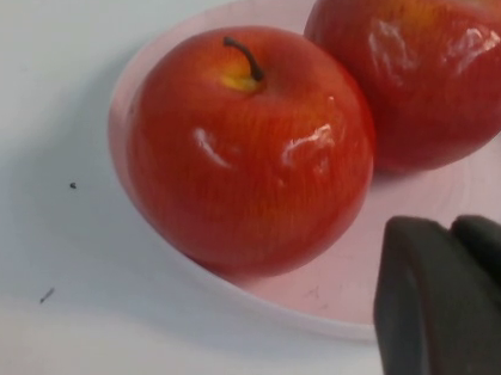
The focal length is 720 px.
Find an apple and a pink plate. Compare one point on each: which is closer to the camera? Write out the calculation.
Apple: at (250, 127), depth ~ 20.3 cm
Pink plate: at (499, 183), depth ~ 28.0 cm
Compare the depths: 20.3 < 28.0
Answer: apple
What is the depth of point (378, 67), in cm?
23.4
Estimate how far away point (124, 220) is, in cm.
27.2
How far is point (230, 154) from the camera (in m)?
0.202
